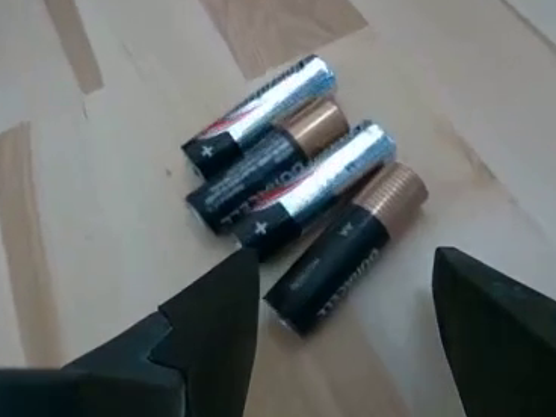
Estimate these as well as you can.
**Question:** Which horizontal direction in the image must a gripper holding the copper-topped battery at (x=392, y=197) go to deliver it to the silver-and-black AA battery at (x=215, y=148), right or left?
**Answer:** Left.

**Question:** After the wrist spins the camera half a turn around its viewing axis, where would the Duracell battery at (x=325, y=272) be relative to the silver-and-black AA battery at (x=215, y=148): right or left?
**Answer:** Left.

